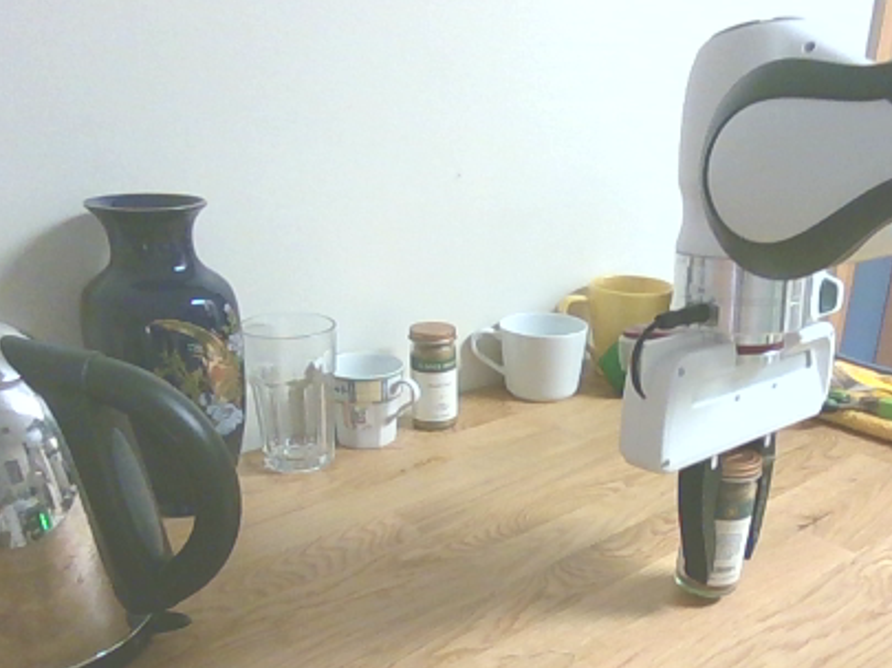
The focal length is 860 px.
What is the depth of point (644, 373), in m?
0.512
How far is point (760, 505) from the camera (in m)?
0.630
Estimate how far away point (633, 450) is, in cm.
53.1
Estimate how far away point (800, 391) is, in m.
0.614
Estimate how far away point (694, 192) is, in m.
0.523
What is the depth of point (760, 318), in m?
0.527
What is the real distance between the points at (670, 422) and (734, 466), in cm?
12.9
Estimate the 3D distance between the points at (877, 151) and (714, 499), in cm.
27.2
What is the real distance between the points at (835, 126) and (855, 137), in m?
0.010
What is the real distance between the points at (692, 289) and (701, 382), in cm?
5.9
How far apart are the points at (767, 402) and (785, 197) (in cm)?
21.8
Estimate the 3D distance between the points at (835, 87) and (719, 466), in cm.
26.6
